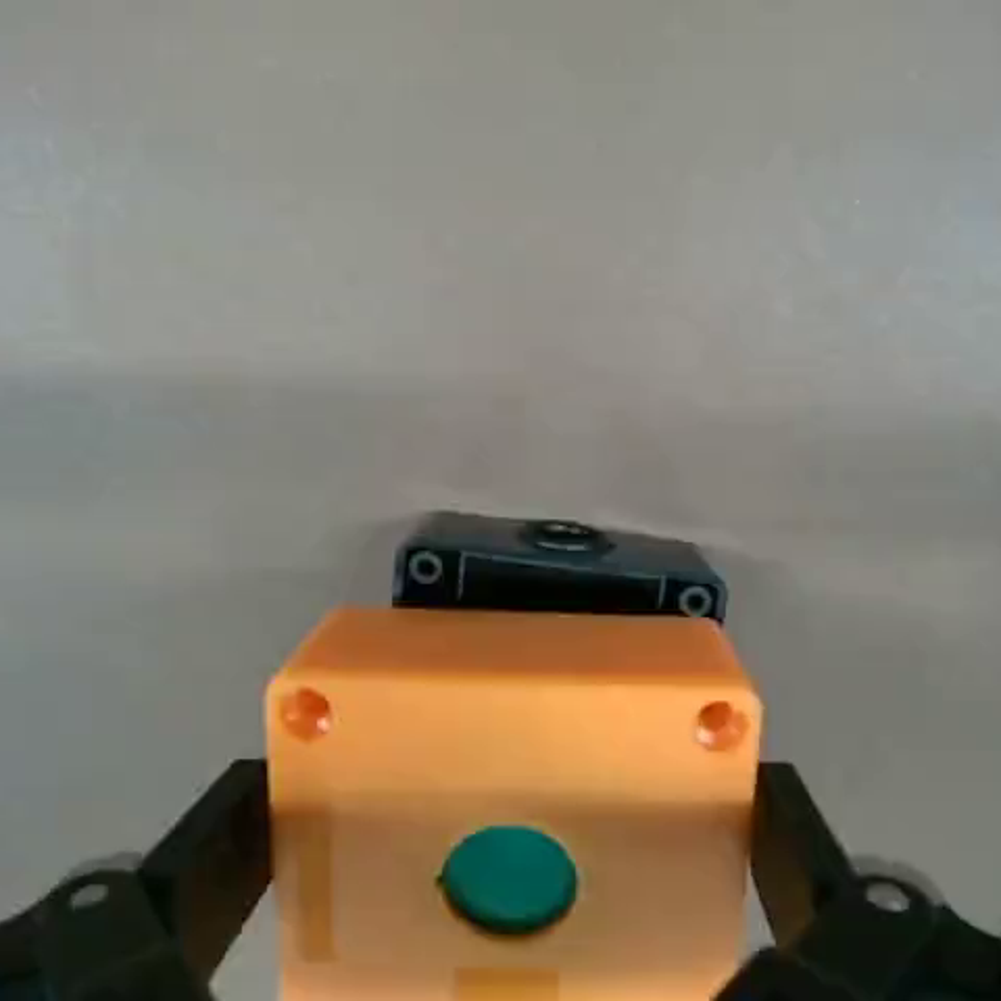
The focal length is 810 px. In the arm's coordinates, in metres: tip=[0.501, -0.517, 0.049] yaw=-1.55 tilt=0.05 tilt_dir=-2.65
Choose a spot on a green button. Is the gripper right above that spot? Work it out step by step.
Green button: at (507, 881)
Where the gripper would land: (519, 774)
Offset right in the image ≈ -0.001 m
Offset up in the image ≈ -0.003 m
Image right, in the arm's axes = (cos(yaw), sin(yaw)) = (cos(-1.55), sin(-1.55)) = (0.021, -1.000)
Image up, in the arm's axes = (-sin(yaw), cos(yaw)) = (1.000, 0.021)
Move = offset right × image right + offset up × image up = -0.001 × (0.021, -1.000) + (-0.003) × (1.000, 0.021) = (-0.003, 0.001) m
New position = tip + move = (0.501, -0.517) + (-0.003, 0.001) = (0.498, -0.516) m
Distance to move = √((-0.003)² + 0.001²) = 0.003 m
Lined up (within 0.02 m)? 0.003 < 0.02, so yes
